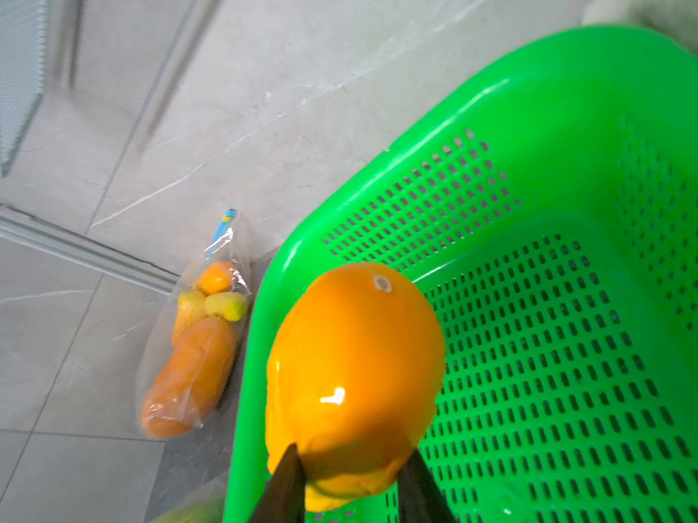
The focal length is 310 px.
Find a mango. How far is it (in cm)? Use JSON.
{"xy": [351, 368], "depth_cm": 8.1}
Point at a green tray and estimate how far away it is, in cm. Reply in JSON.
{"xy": [604, 193], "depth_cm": 17.3}
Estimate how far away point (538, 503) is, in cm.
16.0
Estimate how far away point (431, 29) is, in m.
0.240
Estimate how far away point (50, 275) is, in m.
0.544
